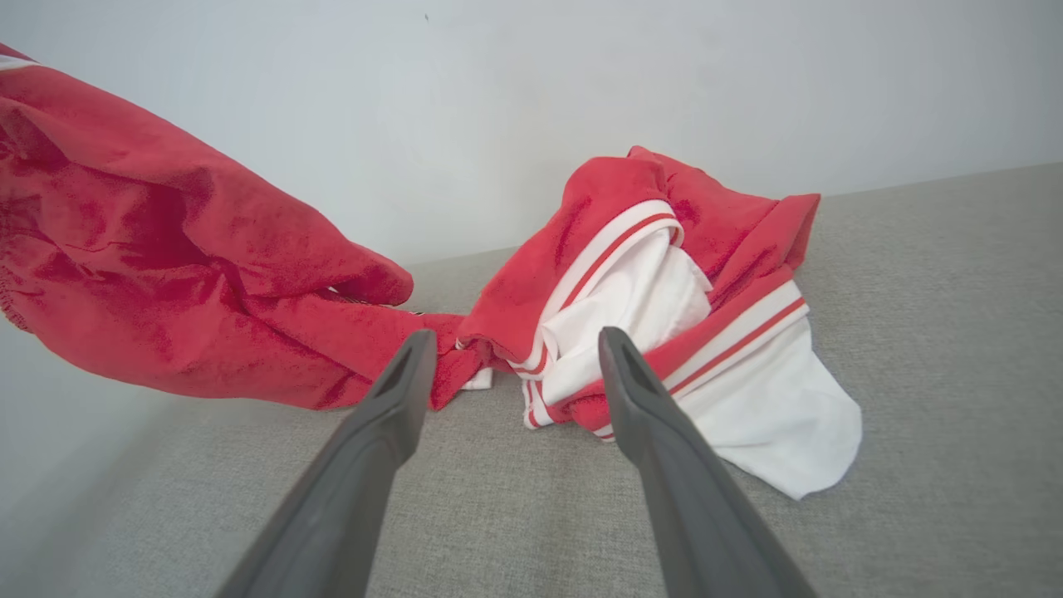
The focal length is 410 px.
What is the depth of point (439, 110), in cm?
54.5
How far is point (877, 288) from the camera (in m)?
0.23
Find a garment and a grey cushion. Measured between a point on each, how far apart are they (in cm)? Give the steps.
Garment: pixel (186, 281), depth ≈ 24.7 cm
Grey cushion: pixel (932, 276), depth ≈ 22.5 cm
Offset in the image plane ≈ 44.3 cm
Depth offset = 24.7 - 22.5 = 2.2 cm
Distance = √(offset in the image plane² + depth offset²) = √(44.3² + 2.2²) = 44.4 cm
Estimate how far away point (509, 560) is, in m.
0.18
